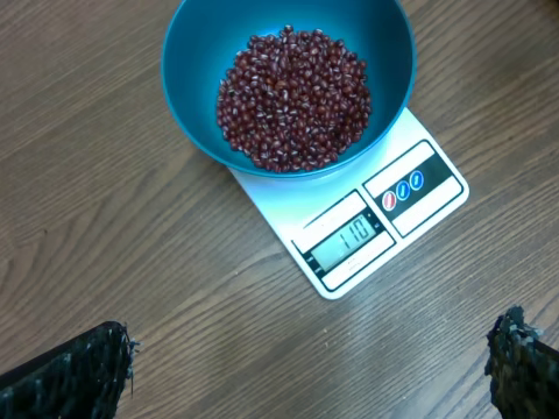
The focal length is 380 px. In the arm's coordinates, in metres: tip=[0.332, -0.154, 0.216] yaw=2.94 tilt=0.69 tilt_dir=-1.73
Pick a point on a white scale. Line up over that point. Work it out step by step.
White scale: pixel (407, 185)
Where the gripper would land: (320, 313)
Error right in the picture ≈ 0.071 m
Error up in the picture ≈ 0.103 m
Picture right, in the arm's axes = (cos(yaw), sin(yaw)) = (cos(2.94), sin(2.94)) = (-0.980, 0.200)
Picture up, in the arm's axes = (-sin(yaw), cos(yaw)) = (-0.200, -0.980)
Move = error right × picture right + error up × picture up = 0.071 × (-0.980, 0.200) + 0.103 × (-0.200, -0.980) = (-0.090, -0.087) m
Goal = tip + move = (0.332, -0.154) + (-0.090, -0.087) = (0.242, -0.241) m
Length of the move = √((-0.090)² + (-0.087)²) = 0.125 m
Lined up to begin with (within 0.02 m)? 0.125 ≥ 0.02, so no
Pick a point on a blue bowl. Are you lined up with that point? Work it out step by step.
Blue bowl: pixel (191, 70)
Where the gripper would land: (320, 313)
Error right in the picture ≈ -0.095 m
Error up in the picture ≈ 0.174 m
Picture right, in the arm's axes = (cos(yaw), sin(yaw)) = (cos(2.94), sin(2.94)) = (-0.980, 0.200)
Picture up, in the arm's axes = (-sin(yaw), cos(yaw)) = (-0.200, -0.980)
Move = error right × picture right + error up × picture up = -0.095 × (-0.980, 0.200) + 0.174 × (-0.200, -0.980) = (0.058, -0.190) m
Goal = tip + move = (0.332, -0.154) + (0.058, -0.190) = (0.390, -0.344) m
Length of the move = √(0.058² + (-0.190)²) = 0.199 m
Lined up (within 0.02 m)? 0.199 ≥ 0.02, so no
